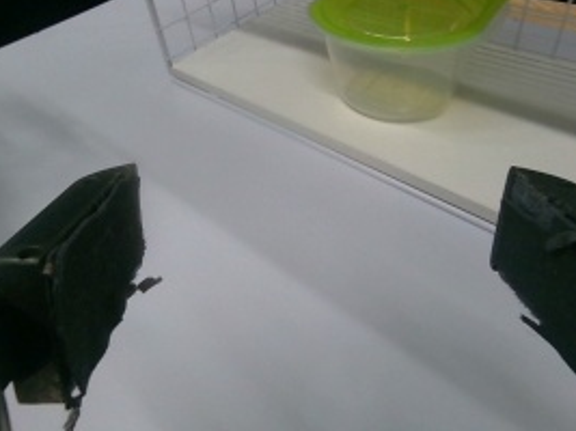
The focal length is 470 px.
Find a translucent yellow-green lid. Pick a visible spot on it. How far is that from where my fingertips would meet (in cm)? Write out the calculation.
Where the fingertips would meet: pixel (308, 199), depth ≈ 11.2 cm
Translucent yellow-green lid: pixel (426, 9), depth ≈ 27.8 cm
Forward = object depth - fingertip depth = 27.8 - 11.2 = 16.6 cm
Right of the fingertips ≈ 8.3 cm
Down from the fingertips ≈ -10.3 cm
Distance = sqrt(forward^2 + right^2 + down^2) = sqrt(16.6^2 + 8.3^2 + (-10.3)^2) = 21.2 cm
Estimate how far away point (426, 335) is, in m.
0.204
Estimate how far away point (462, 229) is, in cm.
24.3
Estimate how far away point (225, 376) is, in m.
0.200
